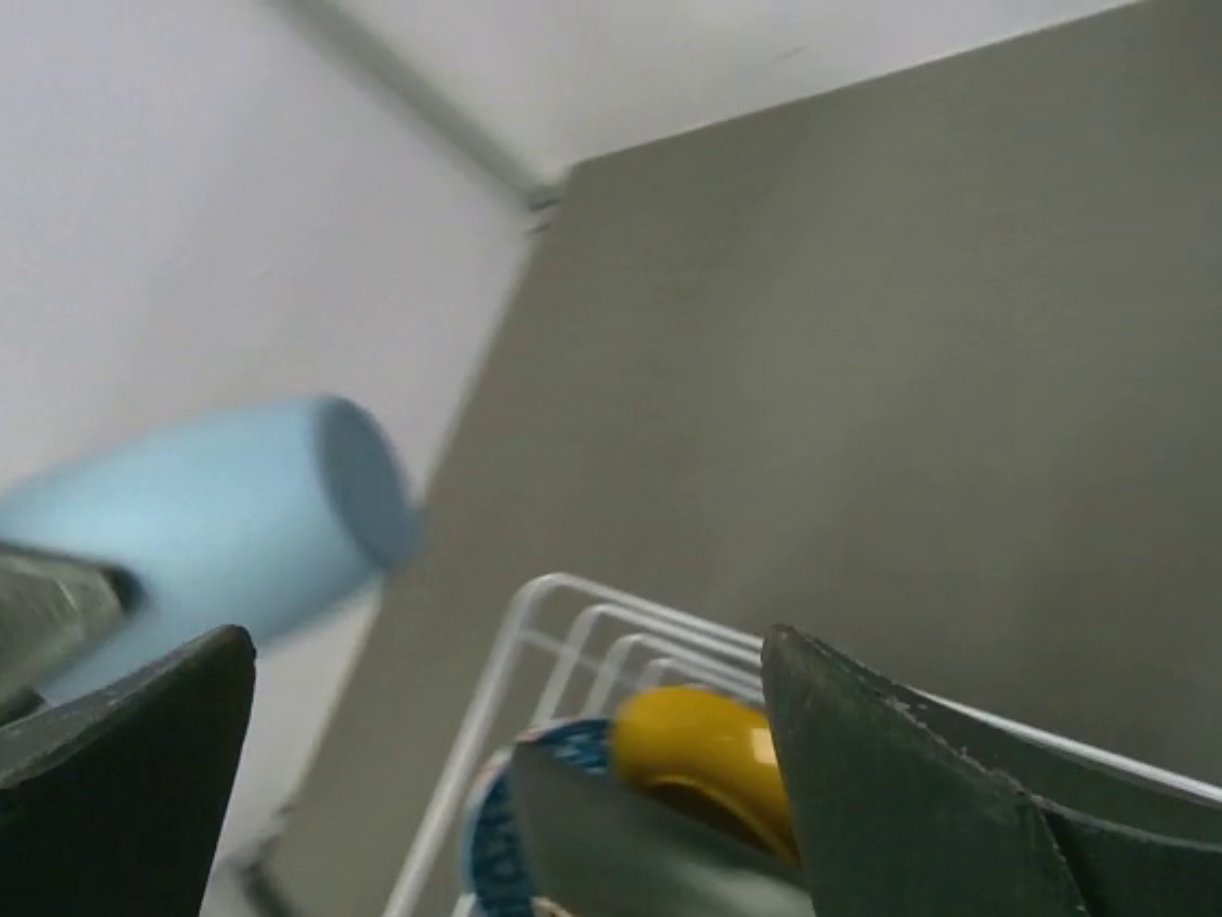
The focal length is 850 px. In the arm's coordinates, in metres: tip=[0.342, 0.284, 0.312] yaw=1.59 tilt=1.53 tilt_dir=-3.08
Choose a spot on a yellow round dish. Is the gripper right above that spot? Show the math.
Yellow round dish: pixel (694, 748)
Spot straight below the gripper: (1053, 909)
Offset right in the picture ≈ -0.065 m
Offset up in the picture ≈ 0.044 m
Picture right, in the arm's axes = (cos(yaw), sin(yaw)) = (cos(1.59), sin(1.59)) = (-0.019, 1.000)
Picture up, in the arm's axes = (-sin(yaw), cos(yaw)) = (-1.000, -0.019)
Move = offset right × picture right + offset up × picture up = -0.065 × (-0.019, 1.000) + 0.044 × (-1.000, -0.019) = (-0.043, -0.066) m
Goal = tip + move = (0.342, 0.284) + (-0.043, -0.066) = (0.299, 0.218) m
Distance to move = √((-0.043)² + (-0.066)²) = 0.079 m
Lined up (within 0.02 m)? 0.079 ≥ 0.02, so no
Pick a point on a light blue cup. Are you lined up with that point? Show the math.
Light blue cup: pixel (248, 519)
Spot straight below the gripper: (1053, 909)
Offset right in the picture ≈ -0.067 m
Offset up in the picture ≈ 0.050 m
Picture right, in the arm's axes = (cos(yaw), sin(yaw)) = (cos(1.59), sin(1.59)) = (-0.019, 1.000)
Picture up, in the arm's axes = (-sin(yaw), cos(yaw)) = (-1.000, -0.019)
Move = offset right × picture right + offset up × picture up = -0.067 × (-0.019, 1.000) + 0.050 × (-1.000, -0.019) = (-0.049, -0.068) m
Goal = tip + move = (0.342, 0.284) + (-0.049, -0.068) = (0.293, 0.216) m
Distance to move = √((-0.049)² + (-0.068)²) = 0.084 m
Lined up (within 0.02 m)? 0.084 ≥ 0.02, so no
